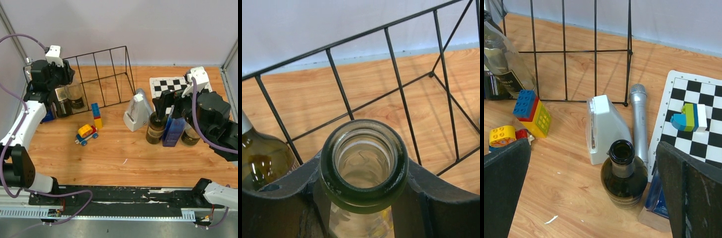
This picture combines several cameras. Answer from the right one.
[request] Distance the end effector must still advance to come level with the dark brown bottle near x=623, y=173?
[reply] Looks like 3.7 cm.
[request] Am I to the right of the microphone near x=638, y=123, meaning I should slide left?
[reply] nope
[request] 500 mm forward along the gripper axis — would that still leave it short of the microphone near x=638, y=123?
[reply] nope
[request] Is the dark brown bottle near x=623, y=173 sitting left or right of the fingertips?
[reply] For the dark brown bottle near x=623, y=173, it's right.
